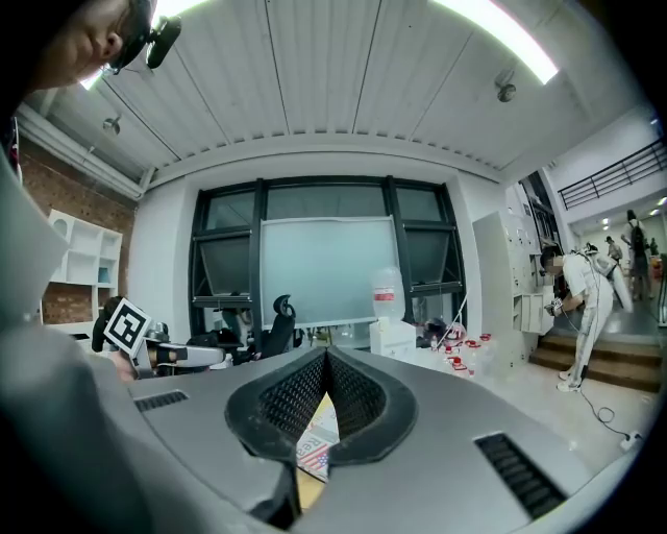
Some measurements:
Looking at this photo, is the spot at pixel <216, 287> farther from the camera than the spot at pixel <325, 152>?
Yes
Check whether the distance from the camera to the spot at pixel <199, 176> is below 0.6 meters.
No
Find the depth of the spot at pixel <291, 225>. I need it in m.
It's 1.75 meters away.
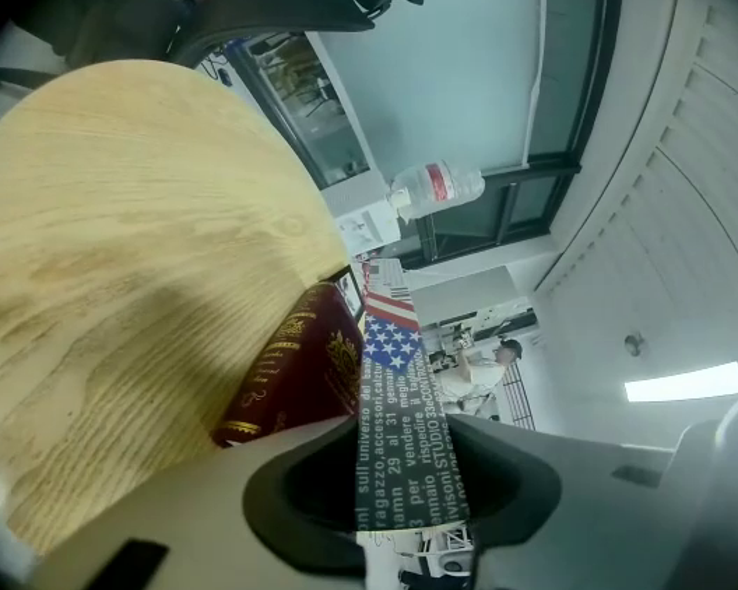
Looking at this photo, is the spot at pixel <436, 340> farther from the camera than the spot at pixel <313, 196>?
Yes
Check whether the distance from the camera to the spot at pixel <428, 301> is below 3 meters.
Yes
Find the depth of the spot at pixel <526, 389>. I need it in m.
It's 6.29 meters away.
